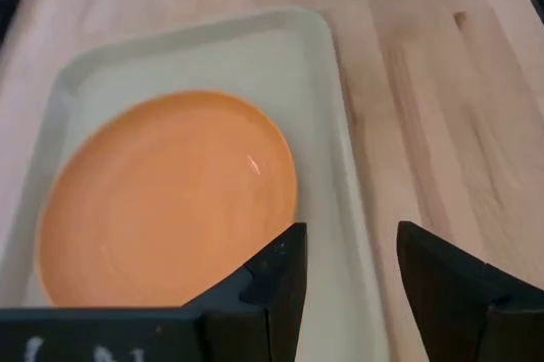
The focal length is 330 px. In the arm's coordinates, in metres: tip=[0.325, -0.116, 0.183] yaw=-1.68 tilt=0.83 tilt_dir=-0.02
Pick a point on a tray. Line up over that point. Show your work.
Tray: at (259, 56)
Going straight down, the gripper lands at: (357, 306)
Error right in the image ≈ -0.107 m
Error up in the image ≈ 0.295 m
Image right, in the arm's axes = (cos(yaw), sin(yaw)) = (cos(-1.68), sin(-1.68)) = (-0.109, -0.994)
Image up, in the arm's axes = (-sin(yaw), cos(yaw)) = (0.994, -0.109)
Move = error right × image right + error up × image up = -0.107 × (-0.109, -0.994) + 0.295 × (0.994, -0.109) = (0.305, 0.074) m
New position = tip + move = (0.325, -0.116) + (0.305, 0.074) = (0.630, -0.042) m
Length of the move = √(0.305² + 0.074²) = 0.314 m
Lined up to begin with (within 0.02 m)? 0.314 ≥ 0.02, so no
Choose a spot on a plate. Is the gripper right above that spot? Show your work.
Plate: at (170, 202)
Going straight down, the gripper lands at: (357, 306)
Error right in the image ≈ -0.186 m
Error up in the image ≈ 0.103 m
Image right, in the arm's axes = (cos(yaw), sin(yaw)) = (cos(-1.68), sin(-1.68)) = (-0.109, -0.994)
Image up, in the arm's axes = (-sin(yaw), cos(yaw)) = (0.994, -0.109)
Move = error right × image right + error up × image up = -0.186 × (-0.109, -0.994) + 0.103 × (0.994, -0.109) = (0.123, 0.174) m
New position = tip + move = (0.325, -0.116) + (0.123, 0.174) = (0.448, 0.058) m
Length of the move = √(0.123² + 0.174²) = 0.213 m
Lined up (within 0.02 m)? 0.213 ≥ 0.02, so no
